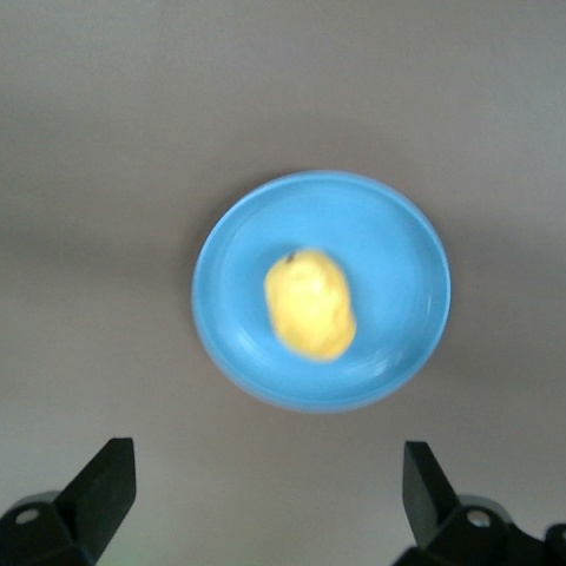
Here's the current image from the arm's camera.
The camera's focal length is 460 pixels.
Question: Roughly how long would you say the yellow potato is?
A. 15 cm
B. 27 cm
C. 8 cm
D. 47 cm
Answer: C

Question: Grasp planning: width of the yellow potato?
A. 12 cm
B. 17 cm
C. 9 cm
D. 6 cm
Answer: D

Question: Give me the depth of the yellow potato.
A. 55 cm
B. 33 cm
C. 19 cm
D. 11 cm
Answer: B

